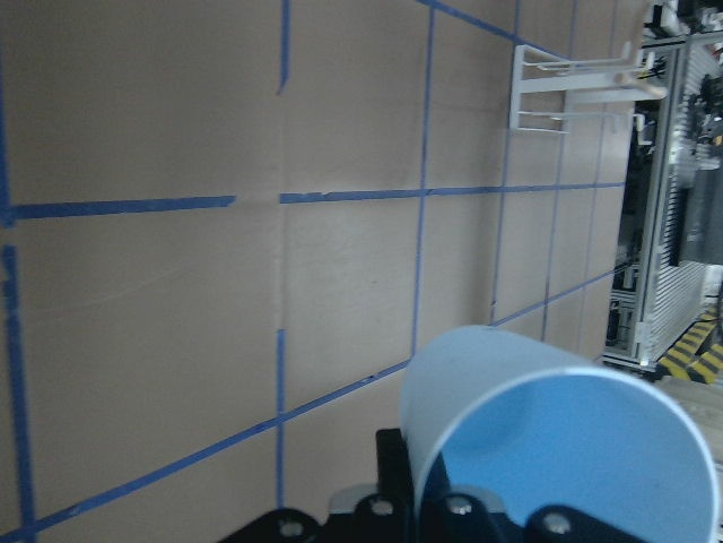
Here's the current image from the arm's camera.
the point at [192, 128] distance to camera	44.8 centimetres.
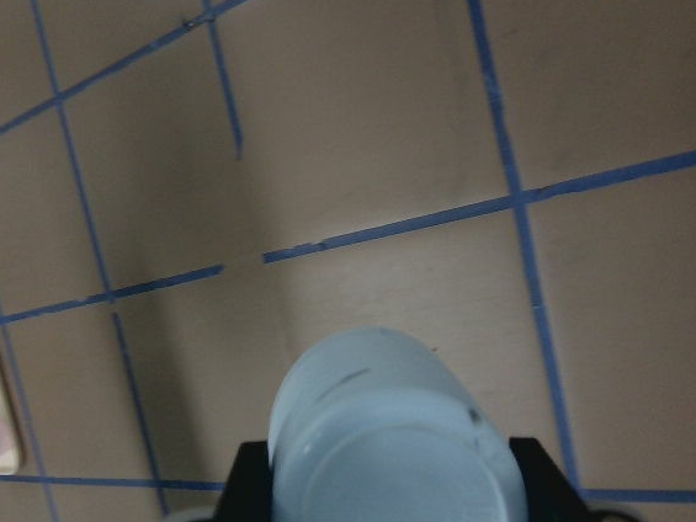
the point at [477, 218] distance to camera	45.3 centimetres.
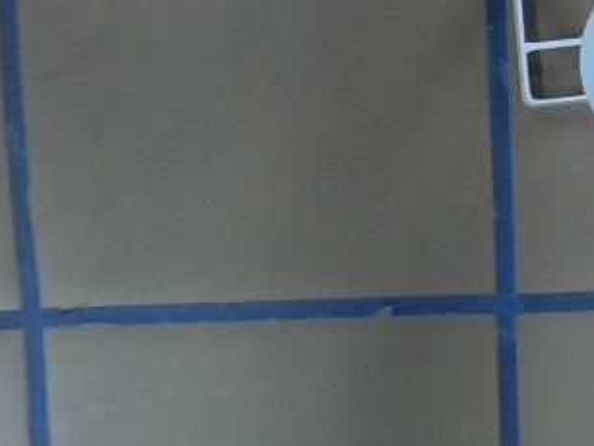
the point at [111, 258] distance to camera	46.3 centimetres.
